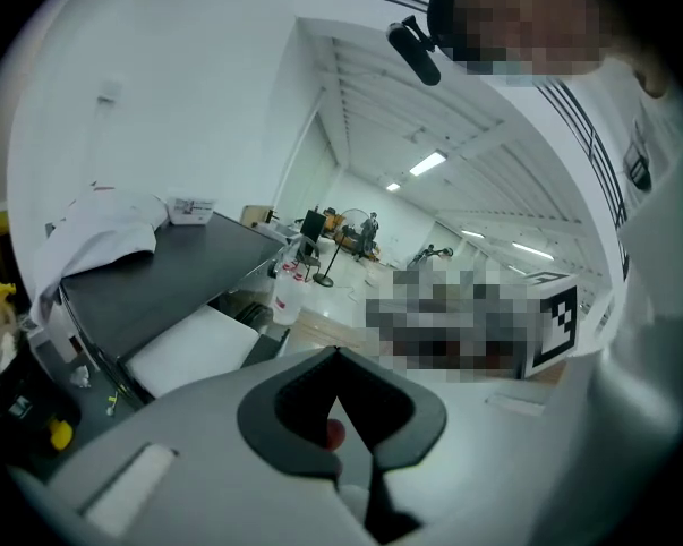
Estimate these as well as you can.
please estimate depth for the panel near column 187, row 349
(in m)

approx. 0.18 m

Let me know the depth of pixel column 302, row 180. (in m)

approx. 3.01 m

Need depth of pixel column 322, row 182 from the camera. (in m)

approx. 4.26 m

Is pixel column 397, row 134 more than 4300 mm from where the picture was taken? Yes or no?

no

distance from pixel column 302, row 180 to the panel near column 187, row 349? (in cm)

approx. 345 cm

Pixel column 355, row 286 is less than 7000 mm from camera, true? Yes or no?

yes

